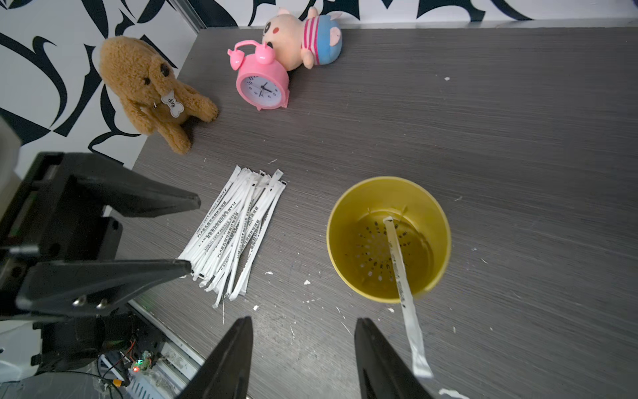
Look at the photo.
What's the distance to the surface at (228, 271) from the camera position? The camera is 0.432 m from the surface at (228, 271).
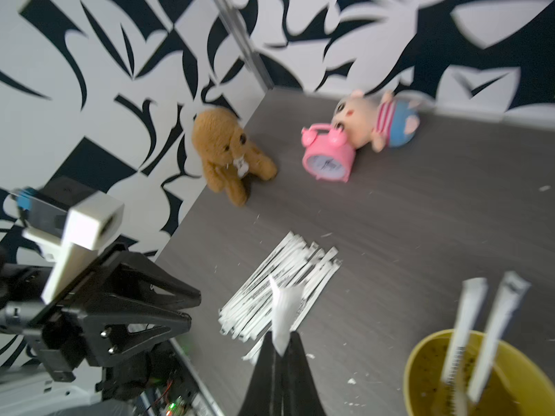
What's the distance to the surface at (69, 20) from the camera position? The camera is 0.462 m from the surface at (69, 20).
